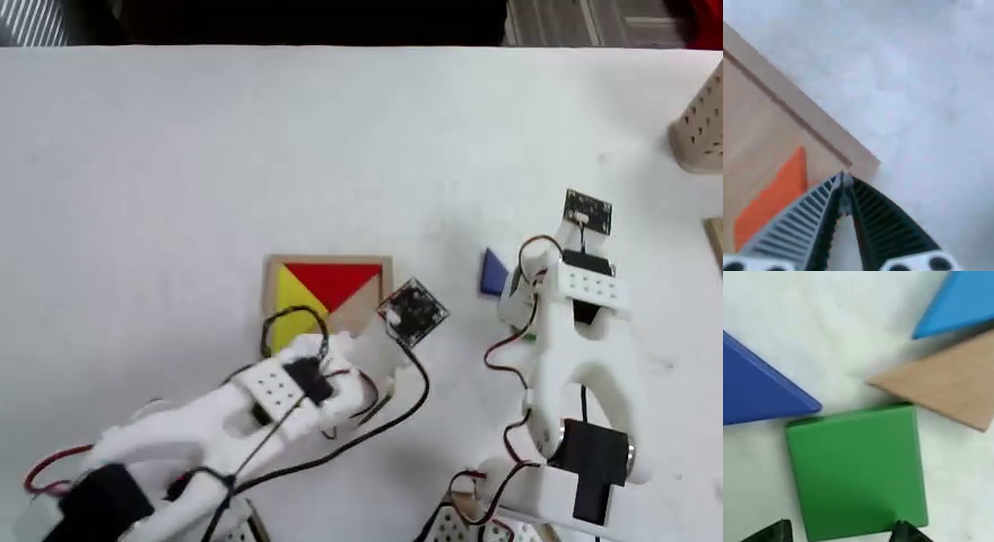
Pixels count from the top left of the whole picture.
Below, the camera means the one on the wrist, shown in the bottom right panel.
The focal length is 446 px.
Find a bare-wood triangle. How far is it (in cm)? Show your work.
Position in the image: (970, 373)
Endpoints: (958, 343), (990, 424)
Apparent size = √((990 − 958)² + (424 − 343)²) = 87 px
Actual size ≈ 2.2 cm
Distance from the camera = focal length × actual size ÷ apparent size = 446 × 2.2 ÷ 87 = 11.3 cm
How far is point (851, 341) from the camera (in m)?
0.120
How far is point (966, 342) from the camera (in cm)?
11.0
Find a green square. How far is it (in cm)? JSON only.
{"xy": [855, 471], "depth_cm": 12.2}
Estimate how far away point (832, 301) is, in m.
0.117
